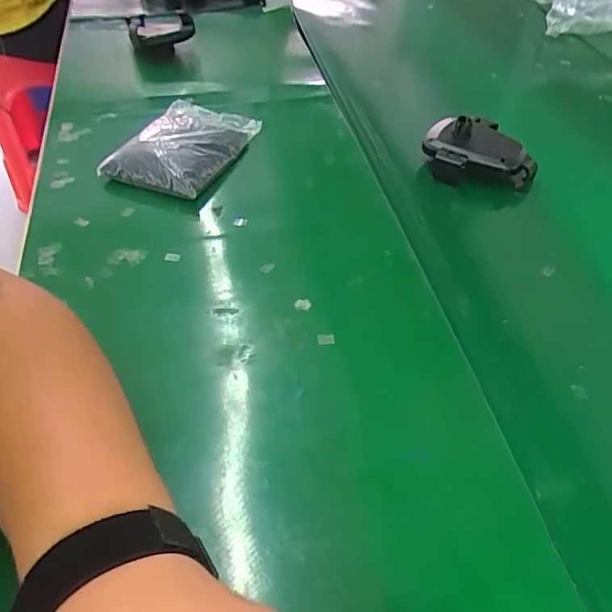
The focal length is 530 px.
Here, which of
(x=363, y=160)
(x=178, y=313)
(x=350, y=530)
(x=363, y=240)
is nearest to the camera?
(x=350, y=530)

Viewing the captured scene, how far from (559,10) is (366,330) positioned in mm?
633

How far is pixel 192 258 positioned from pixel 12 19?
3.070 ft

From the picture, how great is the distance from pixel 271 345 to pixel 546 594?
0.231 metres

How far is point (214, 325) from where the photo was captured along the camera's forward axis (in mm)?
417

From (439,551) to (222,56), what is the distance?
0.742 meters

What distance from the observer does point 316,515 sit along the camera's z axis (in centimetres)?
31.8

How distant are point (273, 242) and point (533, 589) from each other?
32.5cm

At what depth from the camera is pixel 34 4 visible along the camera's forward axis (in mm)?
1023

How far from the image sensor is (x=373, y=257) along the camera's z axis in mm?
463

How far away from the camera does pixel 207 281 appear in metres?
0.447

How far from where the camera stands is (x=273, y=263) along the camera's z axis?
18.26 inches

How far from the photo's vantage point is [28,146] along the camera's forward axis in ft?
4.528

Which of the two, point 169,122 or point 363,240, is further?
point 169,122

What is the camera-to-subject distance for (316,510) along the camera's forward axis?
12.60 inches

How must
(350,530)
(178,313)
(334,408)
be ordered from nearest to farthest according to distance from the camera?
(350,530) < (334,408) < (178,313)

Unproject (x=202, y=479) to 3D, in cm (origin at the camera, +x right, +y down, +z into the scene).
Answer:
(-6.5, 11.0, 33.4)

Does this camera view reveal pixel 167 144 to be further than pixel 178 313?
Yes

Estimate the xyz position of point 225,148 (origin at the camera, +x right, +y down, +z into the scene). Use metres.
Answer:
(-0.083, -0.162, 0.546)

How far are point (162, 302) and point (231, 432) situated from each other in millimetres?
141

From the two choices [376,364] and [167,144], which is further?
[167,144]

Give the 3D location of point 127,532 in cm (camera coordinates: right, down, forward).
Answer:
(-6.8, 8.7, 20.4)

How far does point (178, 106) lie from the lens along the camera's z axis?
2.000 feet
